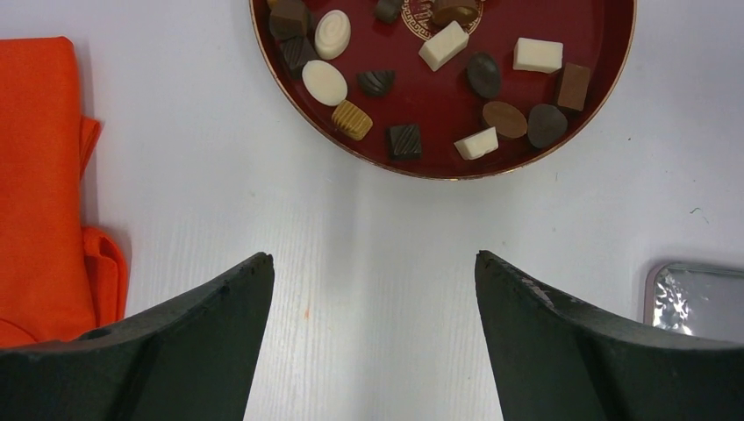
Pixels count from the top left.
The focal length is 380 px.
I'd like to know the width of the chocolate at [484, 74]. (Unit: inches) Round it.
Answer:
1 inch.
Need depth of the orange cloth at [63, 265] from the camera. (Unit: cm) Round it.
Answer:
27 centimeters.
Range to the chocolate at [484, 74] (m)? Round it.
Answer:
0.29 meters.
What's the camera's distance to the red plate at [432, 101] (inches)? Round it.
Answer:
12 inches.
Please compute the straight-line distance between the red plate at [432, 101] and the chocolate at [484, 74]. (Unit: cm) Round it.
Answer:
4 centimeters.
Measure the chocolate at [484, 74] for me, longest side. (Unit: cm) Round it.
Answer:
4 centimeters.
